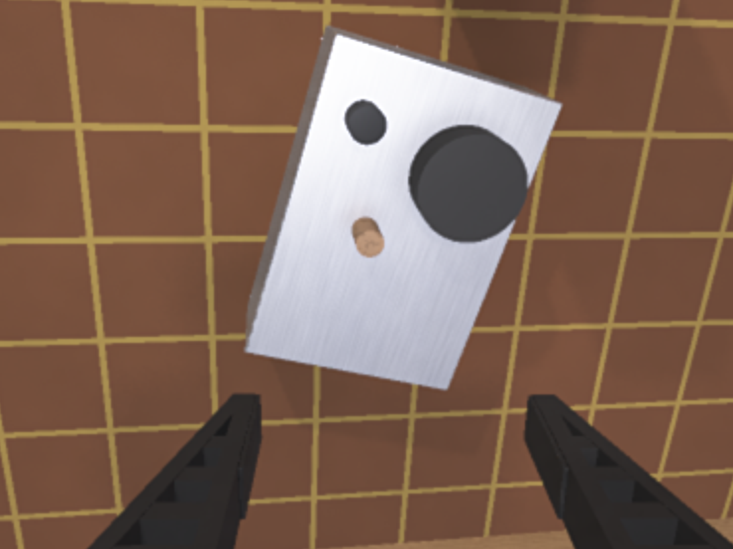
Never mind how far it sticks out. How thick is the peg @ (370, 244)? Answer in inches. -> 0.3
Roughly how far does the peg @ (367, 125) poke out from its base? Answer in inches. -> 0.4
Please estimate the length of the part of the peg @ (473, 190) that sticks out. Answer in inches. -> 0.5
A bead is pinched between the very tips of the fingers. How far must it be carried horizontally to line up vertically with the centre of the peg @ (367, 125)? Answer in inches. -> 1.2
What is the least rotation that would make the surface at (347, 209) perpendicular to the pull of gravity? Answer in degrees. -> 1
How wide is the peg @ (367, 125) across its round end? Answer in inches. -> 0.4
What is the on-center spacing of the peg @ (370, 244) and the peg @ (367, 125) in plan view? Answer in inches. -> 1.4
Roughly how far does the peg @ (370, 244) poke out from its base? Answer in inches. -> 0.5
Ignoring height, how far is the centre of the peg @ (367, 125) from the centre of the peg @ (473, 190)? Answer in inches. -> 1.5
